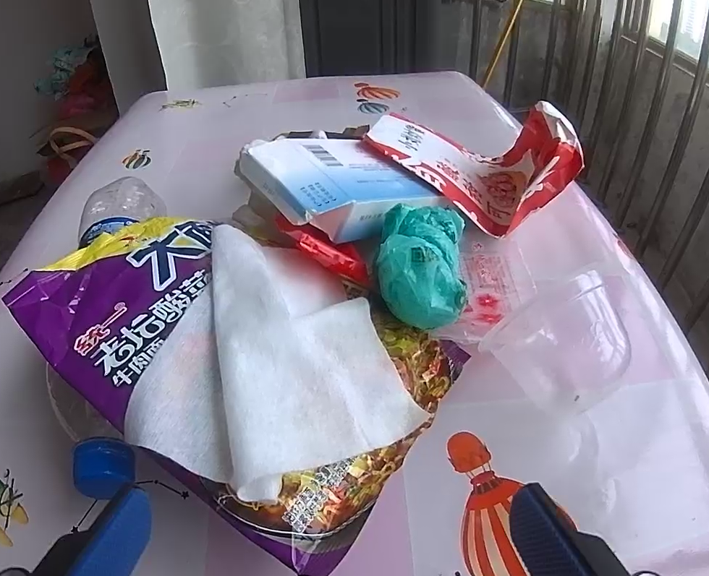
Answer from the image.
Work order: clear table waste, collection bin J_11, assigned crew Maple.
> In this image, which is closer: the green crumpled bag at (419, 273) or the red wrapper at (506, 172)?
Of the green crumpled bag at (419, 273) and the red wrapper at (506, 172), the lower depth value goes to the green crumpled bag.
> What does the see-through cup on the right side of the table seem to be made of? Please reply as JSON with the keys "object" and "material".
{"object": "see-through cup", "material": "plastic"}
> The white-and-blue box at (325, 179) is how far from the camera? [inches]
The camera is separated from the white-and-blue box at (325, 179) by 10.1 inches.
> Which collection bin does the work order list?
Bin J_11
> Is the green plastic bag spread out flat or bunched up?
The green plastic bag is bunched up into a lump.
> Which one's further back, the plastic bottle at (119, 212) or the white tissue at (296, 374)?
Of the pair the plastic bottle at (119, 212) and the white tissue at (296, 374), the one farther out is the plastic bottle.
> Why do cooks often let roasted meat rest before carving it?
So it keeps more of its juices
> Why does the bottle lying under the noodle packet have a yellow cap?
The bottle's cap is actually blue, not yellow.
